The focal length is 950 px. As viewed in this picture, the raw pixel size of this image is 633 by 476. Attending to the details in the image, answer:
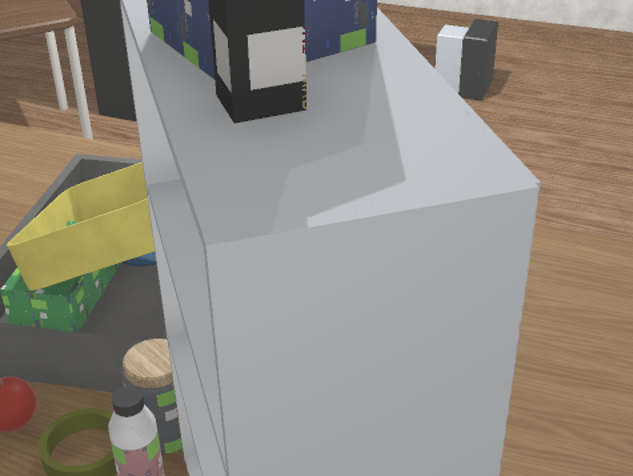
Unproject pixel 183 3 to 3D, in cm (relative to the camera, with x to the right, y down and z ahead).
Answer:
(-8.3, -14.7, 59.6)

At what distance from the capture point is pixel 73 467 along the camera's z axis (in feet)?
3.237

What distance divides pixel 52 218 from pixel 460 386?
830 mm

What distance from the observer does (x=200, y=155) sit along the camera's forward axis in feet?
1.699

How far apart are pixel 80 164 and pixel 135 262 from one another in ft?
0.657

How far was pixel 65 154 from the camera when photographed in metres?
1.576

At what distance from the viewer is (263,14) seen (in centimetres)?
51.6

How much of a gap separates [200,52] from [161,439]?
1.761ft

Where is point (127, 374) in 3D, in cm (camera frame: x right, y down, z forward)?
(-19.5, 14.0, 97.6)

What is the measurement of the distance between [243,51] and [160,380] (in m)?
0.523

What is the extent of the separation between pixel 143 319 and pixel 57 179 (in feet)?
0.926

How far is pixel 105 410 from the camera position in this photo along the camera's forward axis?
42.83 inches

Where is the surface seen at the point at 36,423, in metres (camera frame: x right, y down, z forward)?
(-0.316, 0.209, 1.073)

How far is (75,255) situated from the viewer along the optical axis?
43.17 inches

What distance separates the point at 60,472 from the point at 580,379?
59.6 centimetres

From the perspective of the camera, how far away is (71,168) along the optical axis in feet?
4.556

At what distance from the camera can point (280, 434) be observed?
0.531m

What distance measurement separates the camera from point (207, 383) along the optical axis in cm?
61.7
